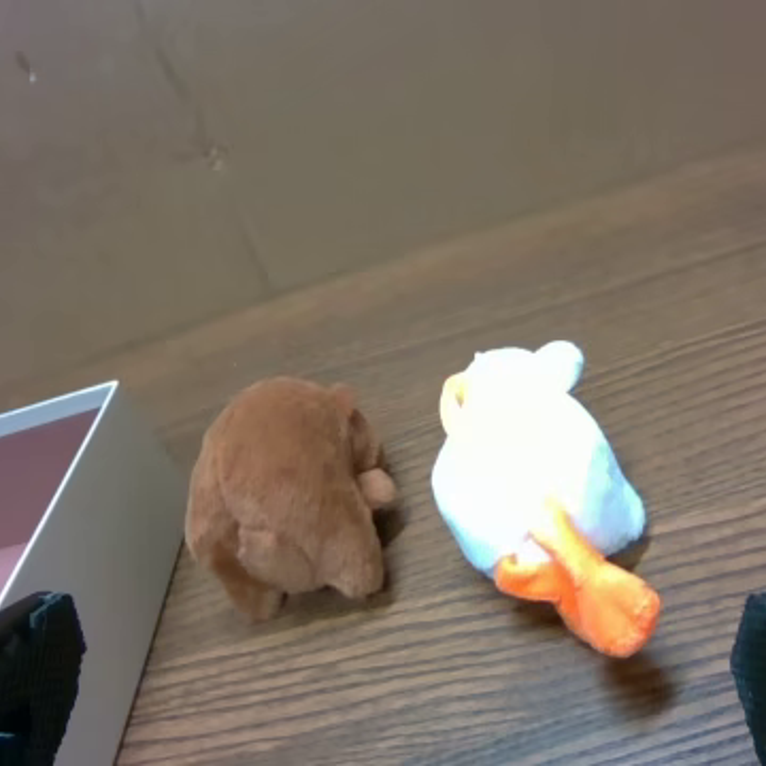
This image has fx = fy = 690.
### Relative to the gripper, how far over to the left or right is the duck, in centimeters?
5.1 cm to the right

### Give the depth of the duck relative to the camera. In centimeters, please.
Approx. 26.1 cm

